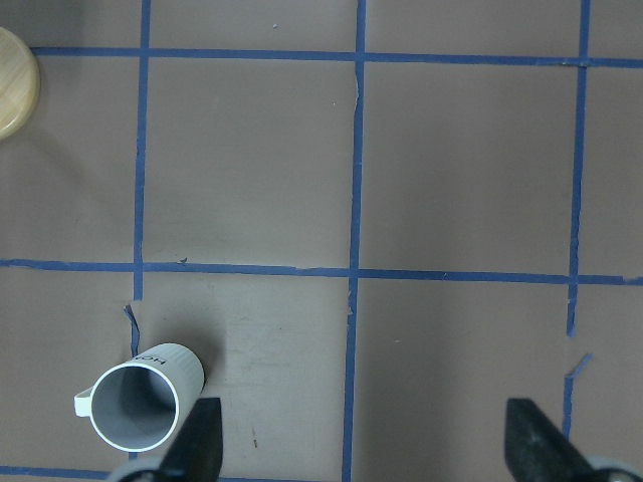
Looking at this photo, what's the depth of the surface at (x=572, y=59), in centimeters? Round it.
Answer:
51 cm
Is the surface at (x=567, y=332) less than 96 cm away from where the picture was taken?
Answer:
yes
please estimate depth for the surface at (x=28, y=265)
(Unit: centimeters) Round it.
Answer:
53 cm
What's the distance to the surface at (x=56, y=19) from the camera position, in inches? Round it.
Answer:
21 in
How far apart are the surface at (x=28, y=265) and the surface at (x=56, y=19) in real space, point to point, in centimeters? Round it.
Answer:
28 cm
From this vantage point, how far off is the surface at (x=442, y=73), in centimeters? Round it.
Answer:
51 cm
